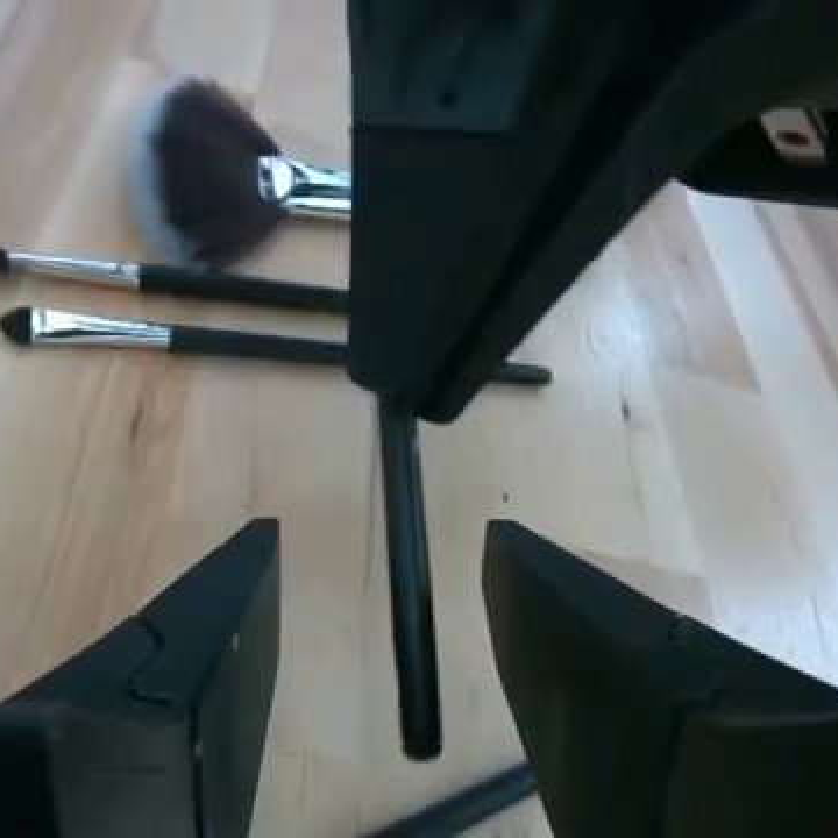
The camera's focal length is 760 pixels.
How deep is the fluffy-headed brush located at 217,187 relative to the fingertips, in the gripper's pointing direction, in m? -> 0.119 meters
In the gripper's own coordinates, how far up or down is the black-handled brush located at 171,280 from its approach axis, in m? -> Up 0.025 meters
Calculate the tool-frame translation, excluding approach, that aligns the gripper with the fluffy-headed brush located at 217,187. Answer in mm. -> Left 38 millimeters, then up 47 millimeters
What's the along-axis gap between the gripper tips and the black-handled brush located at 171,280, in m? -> 0.095 meters
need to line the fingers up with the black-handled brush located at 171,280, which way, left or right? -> Left
